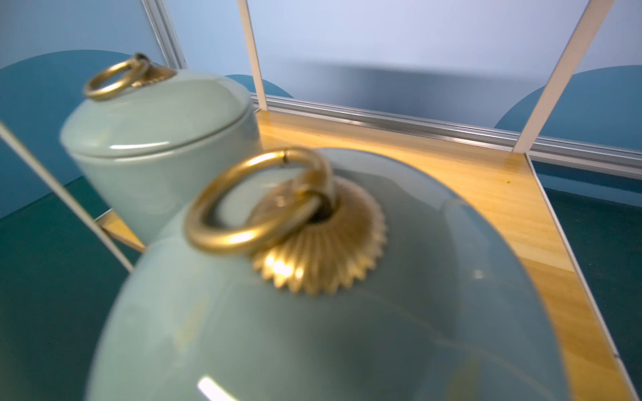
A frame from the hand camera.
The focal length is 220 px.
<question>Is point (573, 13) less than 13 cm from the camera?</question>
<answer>no</answer>
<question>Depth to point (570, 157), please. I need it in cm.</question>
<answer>Maybe 35.3 cm.</answer>
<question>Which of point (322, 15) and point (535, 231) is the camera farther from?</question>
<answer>It would be point (322, 15).</answer>
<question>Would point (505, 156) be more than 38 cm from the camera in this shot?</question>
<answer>no</answer>
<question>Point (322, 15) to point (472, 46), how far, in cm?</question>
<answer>Just about 26.8 cm.</answer>
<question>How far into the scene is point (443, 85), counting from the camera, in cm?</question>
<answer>Its depth is about 40.7 cm.</answer>
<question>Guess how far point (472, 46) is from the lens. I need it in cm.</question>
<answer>Around 36.2 cm.</answer>
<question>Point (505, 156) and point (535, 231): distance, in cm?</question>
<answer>Straight line: 9.1 cm.</answer>
